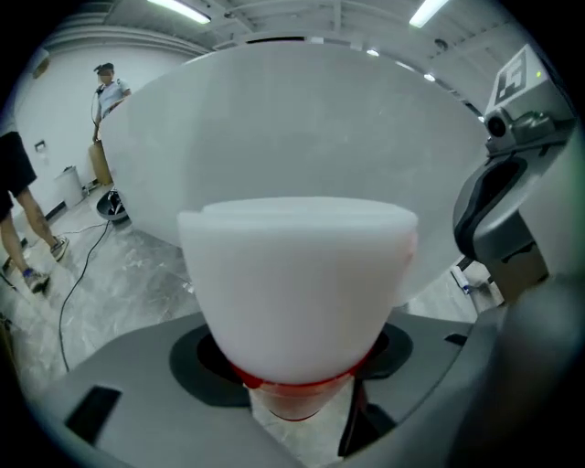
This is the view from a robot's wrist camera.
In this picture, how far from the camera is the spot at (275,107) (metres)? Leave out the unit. 0.164
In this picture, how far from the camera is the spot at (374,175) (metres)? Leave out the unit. 0.201
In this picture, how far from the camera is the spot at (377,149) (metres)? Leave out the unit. 0.173
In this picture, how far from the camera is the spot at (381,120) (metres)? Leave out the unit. 0.144
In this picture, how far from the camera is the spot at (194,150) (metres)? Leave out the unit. 0.227
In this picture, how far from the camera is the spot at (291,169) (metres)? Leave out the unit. 0.226
